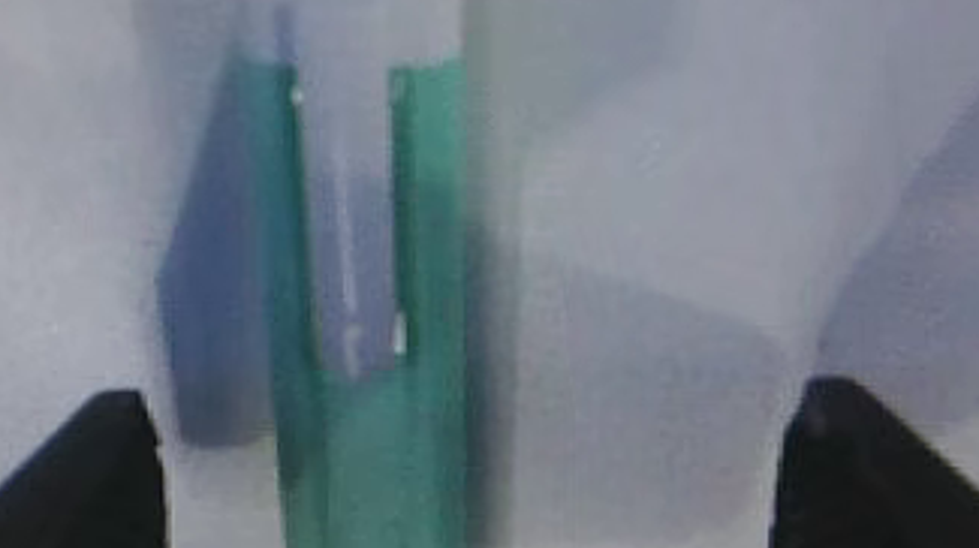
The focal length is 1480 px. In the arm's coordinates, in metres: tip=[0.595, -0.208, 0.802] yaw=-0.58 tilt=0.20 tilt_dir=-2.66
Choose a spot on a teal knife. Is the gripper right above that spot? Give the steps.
Teal knife: at (372, 543)
Where the gripper would land: (457, 430)
Error right in the image ≈ -0.006 m
Error up in the image ≈ -0.007 m
Image right, in the arm's axes = (cos(yaw), sin(yaw)) = (cos(-0.58), sin(-0.58)) = (0.836, -0.548)
Image up, in the arm's axes = (-sin(yaw), cos(yaw)) = (0.548, 0.836)
Move = error right × image right + error up × image up = -0.006 × (0.836, -0.548) + (-0.007) × (0.548, 0.836) = (-0.009, -0.003) m
Goal = tip + move = (0.595, -0.208) + (-0.009, -0.003) = (0.586, -0.211) m
Distance to move = √((-0.009)² + (-0.003)²) = 0.009 m
Lined up (within 0.02 m)? 0.009 < 0.02, so yes
